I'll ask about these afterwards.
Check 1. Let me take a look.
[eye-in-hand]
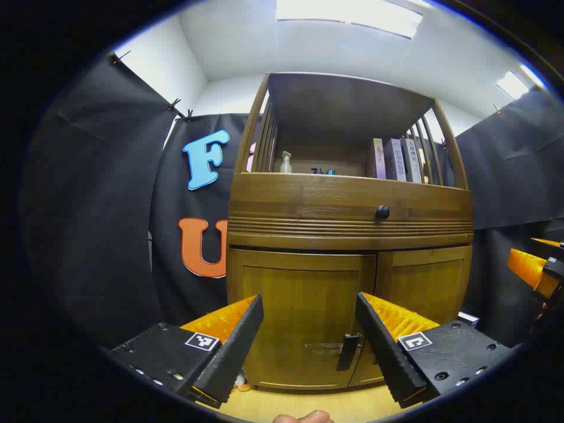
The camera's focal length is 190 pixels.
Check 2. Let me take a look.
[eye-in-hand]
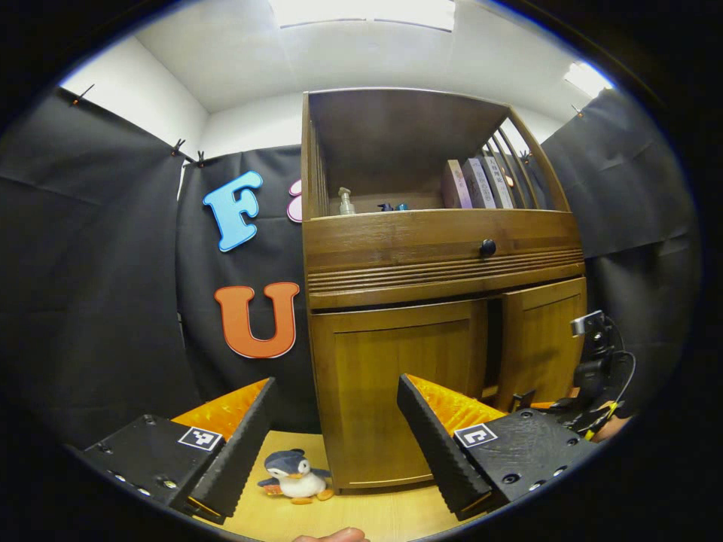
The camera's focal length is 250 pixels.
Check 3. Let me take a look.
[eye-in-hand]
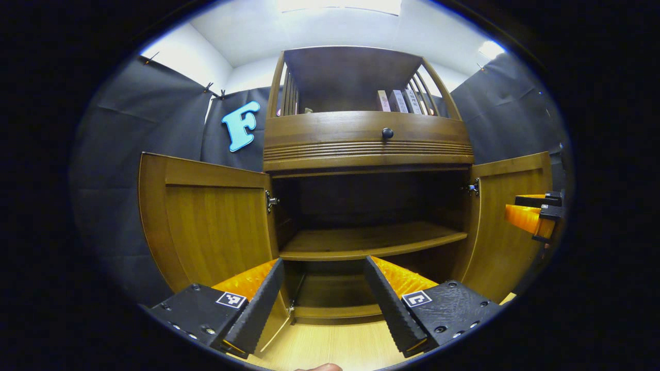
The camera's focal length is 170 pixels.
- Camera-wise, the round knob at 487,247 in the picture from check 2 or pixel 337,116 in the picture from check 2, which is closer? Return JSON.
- {"result": "round knob at 487,247 in the picture from check 2"}
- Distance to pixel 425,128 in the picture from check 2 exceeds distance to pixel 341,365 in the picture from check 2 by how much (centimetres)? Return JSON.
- {"result_cm": 26.1}
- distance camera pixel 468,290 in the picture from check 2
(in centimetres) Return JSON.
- {"result_cm": 32.6}
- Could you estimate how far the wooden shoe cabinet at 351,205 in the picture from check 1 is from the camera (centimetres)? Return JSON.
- {"result_cm": 29.9}
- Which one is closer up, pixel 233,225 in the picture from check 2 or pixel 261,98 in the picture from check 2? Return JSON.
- {"result": "pixel 233,225 in the picture from check 2"}
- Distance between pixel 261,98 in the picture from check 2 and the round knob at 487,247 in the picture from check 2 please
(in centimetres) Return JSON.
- {"result_cm": 198.3}
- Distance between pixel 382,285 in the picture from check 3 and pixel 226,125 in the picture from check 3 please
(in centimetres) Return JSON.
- {"result_cm": 99.7}
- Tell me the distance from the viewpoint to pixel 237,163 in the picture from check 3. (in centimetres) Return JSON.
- {"result_cm": 73.1}
